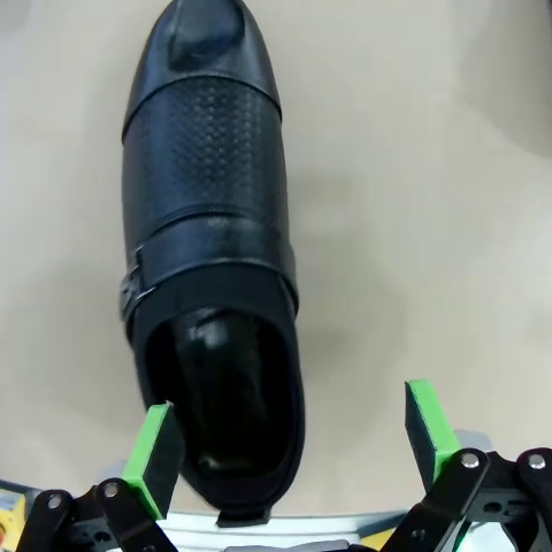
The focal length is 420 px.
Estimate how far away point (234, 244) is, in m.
0.162
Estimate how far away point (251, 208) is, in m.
0.172
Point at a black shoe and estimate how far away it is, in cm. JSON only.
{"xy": [208, 292], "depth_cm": 15.5}
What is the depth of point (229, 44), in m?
0.186
